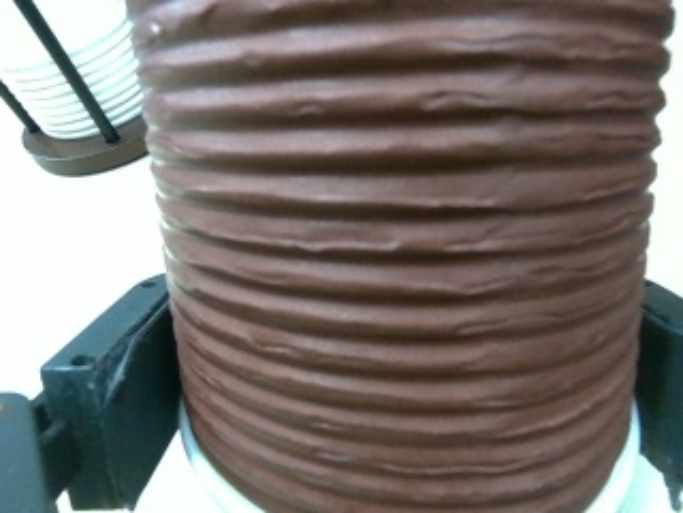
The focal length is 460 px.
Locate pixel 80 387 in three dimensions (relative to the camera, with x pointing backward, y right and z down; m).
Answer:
(-0.062, -0.035, 0.017)

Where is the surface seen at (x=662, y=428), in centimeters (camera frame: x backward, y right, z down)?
(-7.0, 5.0, 2.7)

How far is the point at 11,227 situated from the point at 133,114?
0.273 ft

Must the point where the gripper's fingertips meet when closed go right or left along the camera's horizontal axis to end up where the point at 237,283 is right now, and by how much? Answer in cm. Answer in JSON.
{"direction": "left", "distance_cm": 2.4}

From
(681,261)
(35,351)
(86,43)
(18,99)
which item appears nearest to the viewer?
(681,261)

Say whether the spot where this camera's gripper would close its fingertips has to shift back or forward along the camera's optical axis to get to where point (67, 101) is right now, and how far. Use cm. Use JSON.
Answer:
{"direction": "forward", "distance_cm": 12.0}

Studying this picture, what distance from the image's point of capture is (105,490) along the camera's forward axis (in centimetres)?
6.7

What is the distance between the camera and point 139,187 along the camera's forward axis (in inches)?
9.11

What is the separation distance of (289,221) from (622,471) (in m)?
0.059

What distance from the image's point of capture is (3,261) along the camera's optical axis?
215mm

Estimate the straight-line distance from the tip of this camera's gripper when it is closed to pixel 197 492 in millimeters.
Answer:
78

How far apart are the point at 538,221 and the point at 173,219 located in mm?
43

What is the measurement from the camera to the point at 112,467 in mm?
66

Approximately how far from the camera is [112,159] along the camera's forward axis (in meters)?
0.241

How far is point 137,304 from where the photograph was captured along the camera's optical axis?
7.8 centimetres

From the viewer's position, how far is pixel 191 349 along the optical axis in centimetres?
6.4

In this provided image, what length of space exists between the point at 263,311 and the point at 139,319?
0.032 m

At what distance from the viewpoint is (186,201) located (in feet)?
0.183

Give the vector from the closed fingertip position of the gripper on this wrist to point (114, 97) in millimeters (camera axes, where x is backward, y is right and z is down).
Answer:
(-126, -130, -89)

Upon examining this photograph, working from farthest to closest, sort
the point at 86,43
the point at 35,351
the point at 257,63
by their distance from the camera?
the point at 86,43, the point at 35,351, the point at 257,63

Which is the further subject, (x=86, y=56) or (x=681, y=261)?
(x=86, y=56)

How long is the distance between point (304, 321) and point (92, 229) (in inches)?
7.92

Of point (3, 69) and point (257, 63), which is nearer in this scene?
point (257, 63)

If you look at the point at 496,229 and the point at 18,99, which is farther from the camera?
the point at 18,99

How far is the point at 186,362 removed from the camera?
0.219 feet

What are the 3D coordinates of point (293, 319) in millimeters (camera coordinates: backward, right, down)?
(-51, -5, 7)

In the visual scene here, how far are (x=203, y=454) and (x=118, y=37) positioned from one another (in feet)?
0.766
